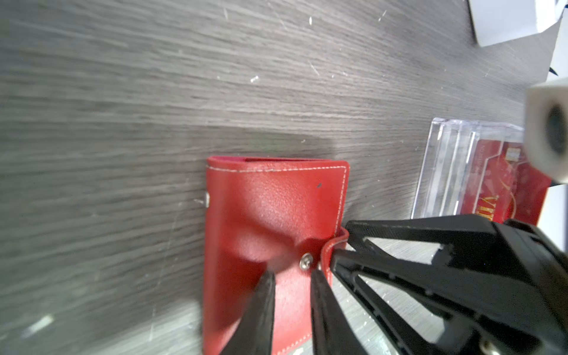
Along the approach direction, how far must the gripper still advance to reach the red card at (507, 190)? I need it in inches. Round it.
Roughly 3 in
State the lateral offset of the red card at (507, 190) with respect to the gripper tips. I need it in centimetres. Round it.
Right: 19 cm
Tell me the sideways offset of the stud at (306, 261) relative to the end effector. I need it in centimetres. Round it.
Right: 1 cm
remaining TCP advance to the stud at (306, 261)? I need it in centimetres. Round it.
Roughly 1 cm
